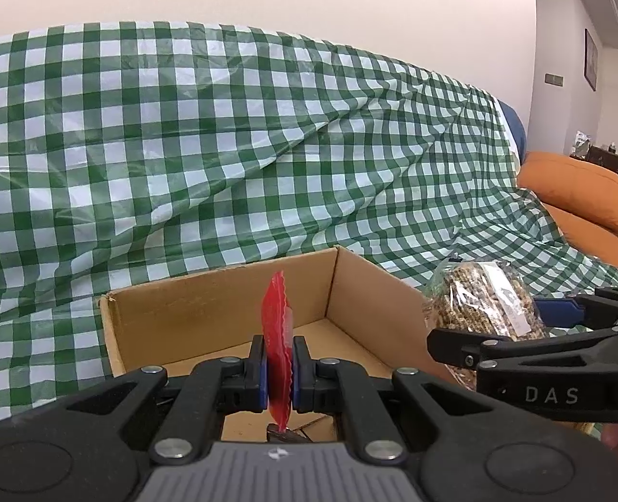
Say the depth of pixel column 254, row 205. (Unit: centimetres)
Close to 60.6 centimetres.
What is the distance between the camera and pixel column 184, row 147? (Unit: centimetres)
Pixel column 184, row 147 sits about 52.3 centimetres away.
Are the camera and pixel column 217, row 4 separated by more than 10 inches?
Yes
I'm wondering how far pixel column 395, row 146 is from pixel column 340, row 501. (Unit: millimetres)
The distance is about 818 millimetres.
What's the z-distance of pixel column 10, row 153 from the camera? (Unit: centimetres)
Its depth is about 35.5 centimetres.
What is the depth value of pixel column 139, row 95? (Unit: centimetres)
Estimated at 46.5 centimetres.
